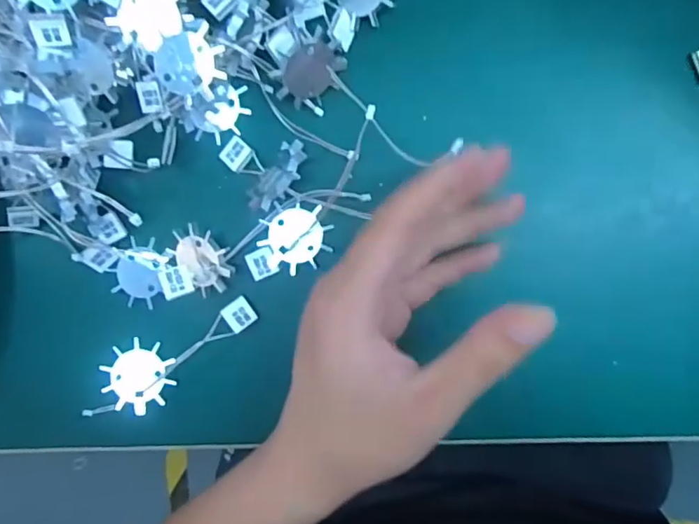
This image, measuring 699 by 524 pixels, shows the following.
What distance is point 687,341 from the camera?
0.307m

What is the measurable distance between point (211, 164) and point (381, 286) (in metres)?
0.135

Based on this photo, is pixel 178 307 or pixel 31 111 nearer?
pixel 31 111

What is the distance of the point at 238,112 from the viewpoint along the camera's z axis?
0.302 m

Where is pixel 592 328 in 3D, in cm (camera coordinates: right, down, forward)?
(13.0, 3.5, 30.8)

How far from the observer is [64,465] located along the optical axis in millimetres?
466

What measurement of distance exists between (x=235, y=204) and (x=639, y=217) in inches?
8.54

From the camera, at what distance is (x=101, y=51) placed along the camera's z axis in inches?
10.50

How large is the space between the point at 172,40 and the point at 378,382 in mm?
185

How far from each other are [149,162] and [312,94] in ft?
0.334

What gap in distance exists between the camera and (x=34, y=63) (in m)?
0.252

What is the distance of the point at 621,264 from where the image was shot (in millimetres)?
306

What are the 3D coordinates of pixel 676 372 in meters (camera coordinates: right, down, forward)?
(0.172, 0.058, 0.306)

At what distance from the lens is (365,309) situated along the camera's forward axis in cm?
22.8

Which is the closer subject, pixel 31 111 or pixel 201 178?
pixel 31 111

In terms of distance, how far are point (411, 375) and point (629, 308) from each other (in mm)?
145

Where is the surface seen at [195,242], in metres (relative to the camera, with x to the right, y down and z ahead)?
(-0.083, -0.011, 0.298)

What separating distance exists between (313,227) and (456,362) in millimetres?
117

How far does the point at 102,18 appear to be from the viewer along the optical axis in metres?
0.270

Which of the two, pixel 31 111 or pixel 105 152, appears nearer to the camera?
pixel 31 111

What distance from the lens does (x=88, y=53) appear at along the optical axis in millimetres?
264
